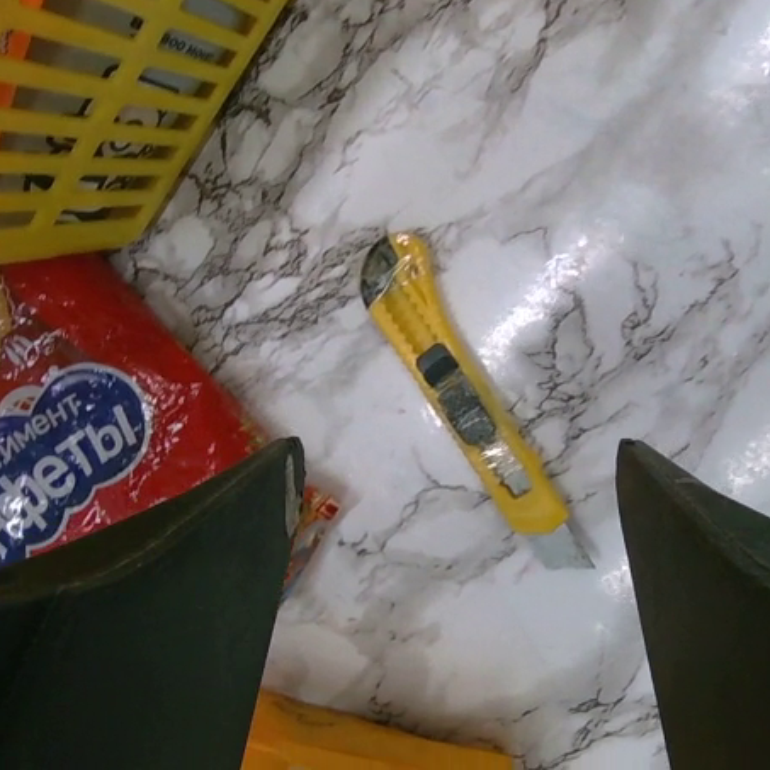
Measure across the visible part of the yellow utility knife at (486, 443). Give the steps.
Actual size ≈ 14.5 cm
Edge pixels: (378, 241), (553, 568)
Apparent size = √((553 - 378)² + (568 - 241)²) = 371 px
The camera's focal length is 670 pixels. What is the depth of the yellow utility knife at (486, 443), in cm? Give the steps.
Depth = focal length · actual size / apparent size = 670 · 14.5 / 371 = 26.2 cm
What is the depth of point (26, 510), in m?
0.264
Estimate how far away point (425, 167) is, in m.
0.255
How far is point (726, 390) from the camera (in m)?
0.239
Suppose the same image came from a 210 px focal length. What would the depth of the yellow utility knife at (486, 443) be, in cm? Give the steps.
Depth = focal length · actual size / apparent size = 210 · 14.5 / 371 = 8.2 cm
